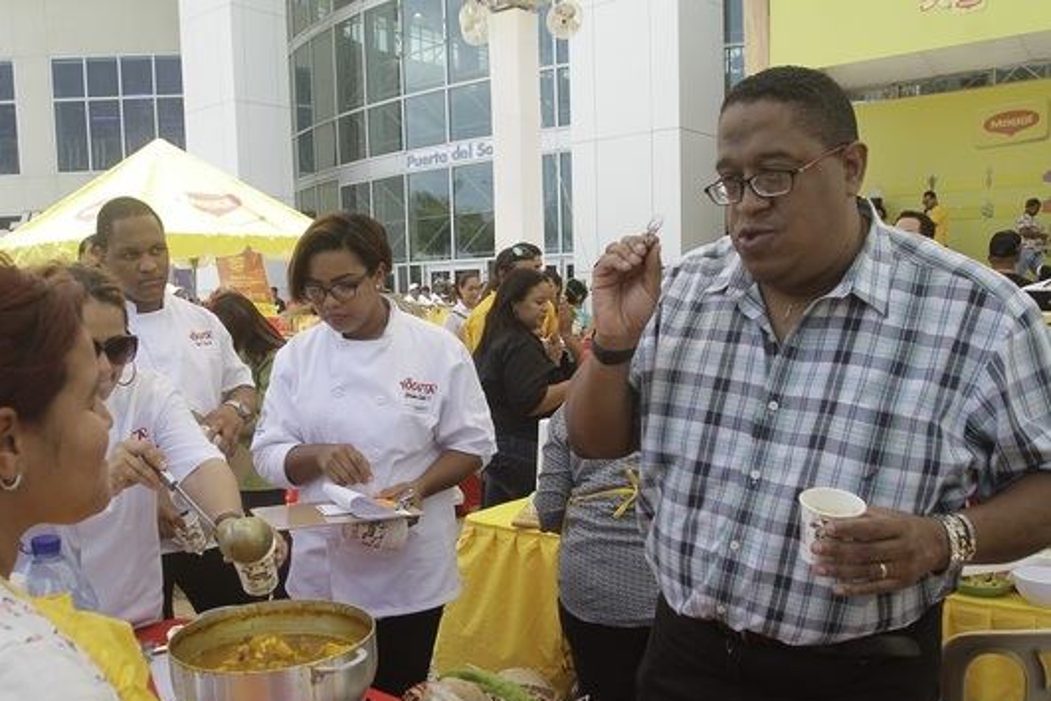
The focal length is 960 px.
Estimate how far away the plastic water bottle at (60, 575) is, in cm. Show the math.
Edges: (40, 532), (85, 610)
Physical size ≈ 18.1 cm
Apparent size = √((85 - 40)² + (610 - 532)²) = 90 px
Depth = focal length · physical size / apparent size = 960 · 18.1 / 90 = 193.1 cm
